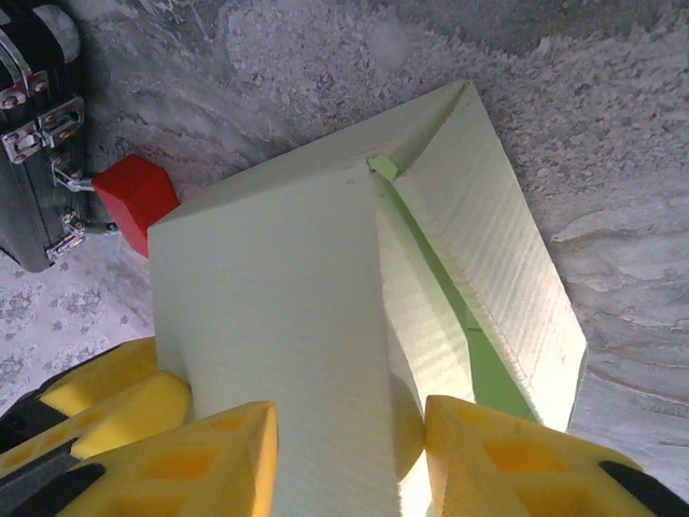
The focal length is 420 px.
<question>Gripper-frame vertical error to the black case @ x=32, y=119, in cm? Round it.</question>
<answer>up: 5 cm</answer>
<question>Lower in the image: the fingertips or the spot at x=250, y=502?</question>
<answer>the spot at x=250, y=502</answer>
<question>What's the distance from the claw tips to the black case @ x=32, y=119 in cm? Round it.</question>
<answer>20 cm</answer>
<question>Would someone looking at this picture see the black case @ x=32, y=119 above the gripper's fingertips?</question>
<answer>yes</answer>
